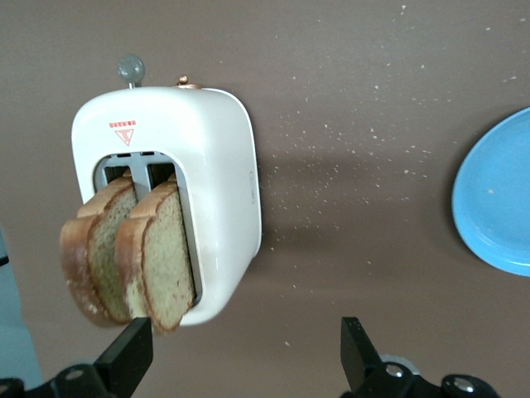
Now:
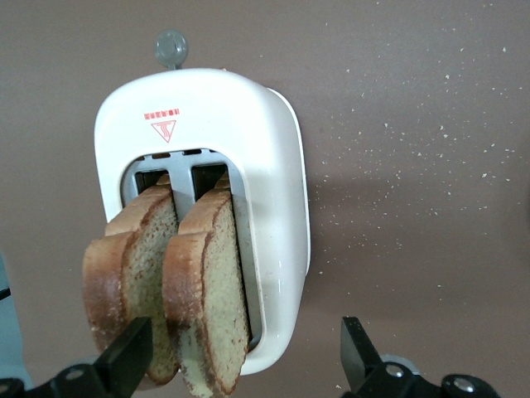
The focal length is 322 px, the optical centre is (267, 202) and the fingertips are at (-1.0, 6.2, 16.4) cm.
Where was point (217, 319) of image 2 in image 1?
[158, 278]
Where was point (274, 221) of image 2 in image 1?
[210, 209]
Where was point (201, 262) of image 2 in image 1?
[142, 238]
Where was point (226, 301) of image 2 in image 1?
[169, 267]
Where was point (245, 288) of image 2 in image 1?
[190, 258]
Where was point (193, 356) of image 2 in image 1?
[136, 301]
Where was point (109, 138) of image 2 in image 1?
[83, 140]
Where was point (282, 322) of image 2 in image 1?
[218, 284]
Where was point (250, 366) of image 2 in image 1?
[192, 317]
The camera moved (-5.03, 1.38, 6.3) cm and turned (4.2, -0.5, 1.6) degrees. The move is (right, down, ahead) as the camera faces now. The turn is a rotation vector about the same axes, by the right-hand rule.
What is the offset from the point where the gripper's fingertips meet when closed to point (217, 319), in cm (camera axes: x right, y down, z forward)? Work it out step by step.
Match in image 1: (158, 278)
Lens distortion: small
Corrected for the turn = (158, 278) rotated by (-4.2, 0.5, -1.6) degrees = (161, 306)
Shift in x = 161 − 217 = -56 px
Pixels from centre = 161 − 267 = -106 px
Depth = (focal length × move right − pixels from centre × move ahead) ÷ shift = (322 × (-5.03) − (-106) × 6.3) ÷ (-56) = (-1619.66 − (-667.8)) ÷ (-56) = -951.86 ÷ (-56) = 17.0 cm
Right of the camera = (x − centre x) × depth ÷ focal length = (217 − 267) × 17.0 ÷ 322 = -2.6 cm
Down from the camera = (y − centre y) × depth ÷ focal length = (319 − 202) × 17.0 ÷ 322 = 6.2 cm
From the fingertips = (right, down, depth) − fingertips = (-2.6, 6.2, 17.0) − (-1.0, 6.2, 16.4) = (-1.6, 0.0, 0.6) cm
If I closed now, would that point be between the fingertips? maybe
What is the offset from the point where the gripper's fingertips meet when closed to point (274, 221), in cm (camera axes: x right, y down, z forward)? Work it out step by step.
Match in image 1: (210, 209)
Lens distortion: small
Corrected for the turn = (210, 209) rotated by (-4.2, 0.5, -1.6) degrees = (213, 234)
Shift in x = 213 − 274 = -61 px
Pixels from centre = 213 − 267 = -54 px
Depth = (focal length × move right − pixels from centre × move ahead) ÷ shift = (322 × (-5.03) − (-54) × 6.3) ÷ (-61) = (-1619.66 − (-340.2)) ÷ (-61) = -1279.46 ÷ (-61) = 21.0 cm
Right of the camera = (x − centre x) × depth ÷ focal length = (274 − 267) × 21.0 ÷ 322 = 0.5 cm
Down from the camera = (y − centre y) × depth ÷ focal length = (221 − 202) × 21.0 ÷ 322 = 1.2 cm
From the fingertips = (right, down, depth) − fingertips = (0.5, 1.2, 21.0) − (-1.0, 6.2, 16.4) = (1.5, -5.0, 4.6) cm
If I closed now, would that point be between the fingertips? no
